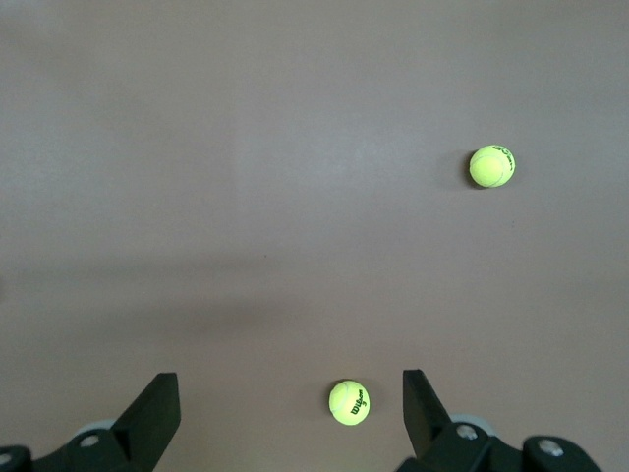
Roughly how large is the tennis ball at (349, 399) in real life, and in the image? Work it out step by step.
Physical size ≈ 6.8 cm
Edge pixels: (349, 381), (349, 425)
Apparent size = 425 - 381 = 44 px
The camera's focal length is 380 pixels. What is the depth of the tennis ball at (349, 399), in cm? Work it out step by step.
Depth = focal length · physical size / apparent size = 380 · 6.8 / 44 = 58.7 cm
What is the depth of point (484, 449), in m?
0.097
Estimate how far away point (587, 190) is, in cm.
65.4
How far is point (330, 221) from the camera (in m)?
0.635
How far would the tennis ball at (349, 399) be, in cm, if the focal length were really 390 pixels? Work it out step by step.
Depth = focal length · physical size / apparent size = 390 · 6.8 / 44 = 60.3 cm
